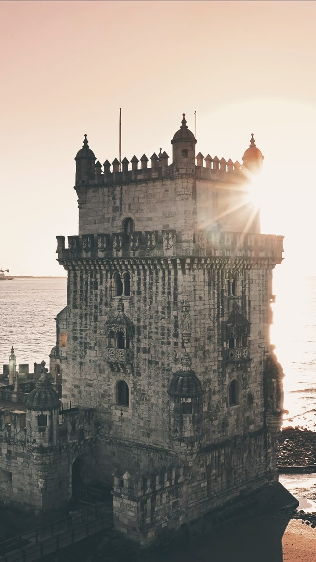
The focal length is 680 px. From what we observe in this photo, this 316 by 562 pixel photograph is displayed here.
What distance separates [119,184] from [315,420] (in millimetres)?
46160

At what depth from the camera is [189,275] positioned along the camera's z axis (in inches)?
1602

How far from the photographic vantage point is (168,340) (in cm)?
4103

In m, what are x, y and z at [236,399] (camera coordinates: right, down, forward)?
(5.21, 7.90, 44.97)

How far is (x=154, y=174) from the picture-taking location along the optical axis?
42.7 metres

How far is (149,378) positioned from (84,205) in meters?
13.2

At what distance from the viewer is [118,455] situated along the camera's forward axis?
4388 cm

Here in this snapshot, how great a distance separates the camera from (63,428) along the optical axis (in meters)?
42.6

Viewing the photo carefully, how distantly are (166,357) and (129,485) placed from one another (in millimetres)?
7817

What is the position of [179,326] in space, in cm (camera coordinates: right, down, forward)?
(128, 272, 4053)

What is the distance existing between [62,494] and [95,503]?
2.21 metres

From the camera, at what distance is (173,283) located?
41.0m

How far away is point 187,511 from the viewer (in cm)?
4041

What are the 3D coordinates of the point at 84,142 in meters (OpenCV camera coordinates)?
(-5.11, -9.69, 47.31)

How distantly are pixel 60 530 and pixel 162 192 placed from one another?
837 inches

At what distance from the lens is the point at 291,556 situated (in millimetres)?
40312

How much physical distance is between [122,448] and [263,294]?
47.4 ft

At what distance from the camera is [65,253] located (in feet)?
152
